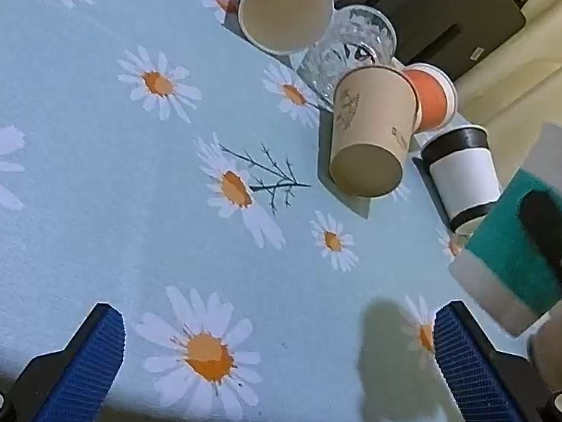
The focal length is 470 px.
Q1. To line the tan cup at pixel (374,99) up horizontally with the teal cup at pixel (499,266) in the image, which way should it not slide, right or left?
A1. left

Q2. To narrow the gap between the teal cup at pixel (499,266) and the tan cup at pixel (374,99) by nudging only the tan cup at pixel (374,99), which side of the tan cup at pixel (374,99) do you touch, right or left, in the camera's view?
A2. left

